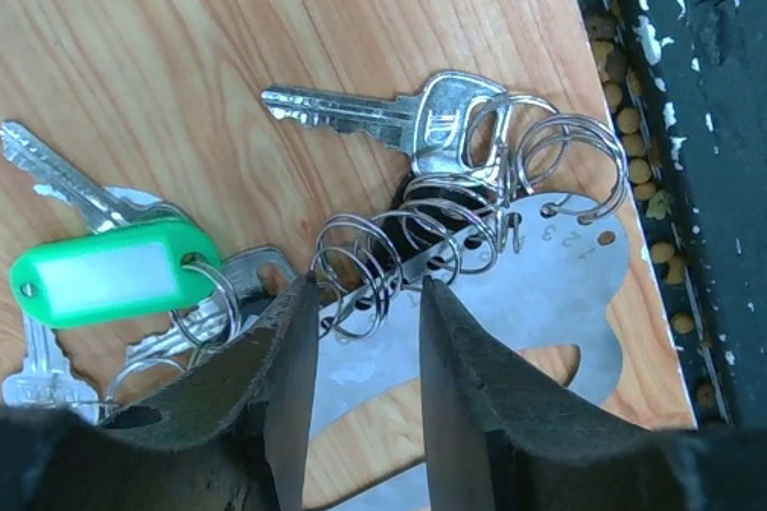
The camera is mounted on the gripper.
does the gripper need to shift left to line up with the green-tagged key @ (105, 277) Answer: Yes.
